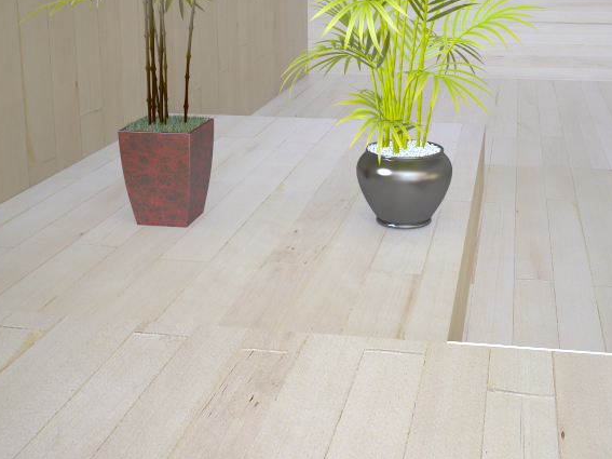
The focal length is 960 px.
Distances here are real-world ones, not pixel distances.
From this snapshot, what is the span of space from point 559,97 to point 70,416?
469 centimetres

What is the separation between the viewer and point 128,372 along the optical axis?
5.92 ft

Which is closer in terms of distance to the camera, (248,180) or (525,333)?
(525,333)

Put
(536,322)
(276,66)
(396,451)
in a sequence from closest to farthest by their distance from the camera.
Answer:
(396,451)
(536,322)
(276,66)

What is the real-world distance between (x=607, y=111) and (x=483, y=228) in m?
2.33

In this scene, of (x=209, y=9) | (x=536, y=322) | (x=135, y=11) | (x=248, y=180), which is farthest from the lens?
(x=209, y=9)

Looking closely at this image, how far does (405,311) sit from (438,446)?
0.53 m

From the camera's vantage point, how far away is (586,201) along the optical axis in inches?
145

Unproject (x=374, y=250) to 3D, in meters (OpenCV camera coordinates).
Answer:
(0.17, 0.05, 2.41)

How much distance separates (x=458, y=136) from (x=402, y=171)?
4.02 feet

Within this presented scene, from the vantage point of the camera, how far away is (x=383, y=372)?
1.78 m

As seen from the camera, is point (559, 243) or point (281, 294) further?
point (559, 243)

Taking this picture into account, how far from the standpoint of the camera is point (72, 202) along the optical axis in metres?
2.84

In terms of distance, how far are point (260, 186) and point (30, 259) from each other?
2.70 feet

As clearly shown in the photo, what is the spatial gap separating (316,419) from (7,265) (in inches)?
41.5

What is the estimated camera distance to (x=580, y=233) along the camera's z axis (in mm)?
3320

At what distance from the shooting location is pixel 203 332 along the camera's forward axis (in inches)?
77.3

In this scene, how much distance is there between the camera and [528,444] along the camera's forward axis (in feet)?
5.05

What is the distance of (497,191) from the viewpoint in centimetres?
383

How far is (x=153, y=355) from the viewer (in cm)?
187

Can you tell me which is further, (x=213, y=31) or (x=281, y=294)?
(x=213, y=31)

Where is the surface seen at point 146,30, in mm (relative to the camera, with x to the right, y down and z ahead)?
(-421, -521, 2489)

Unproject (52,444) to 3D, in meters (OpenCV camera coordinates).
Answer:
(-0.40, 0.33, 1.58)
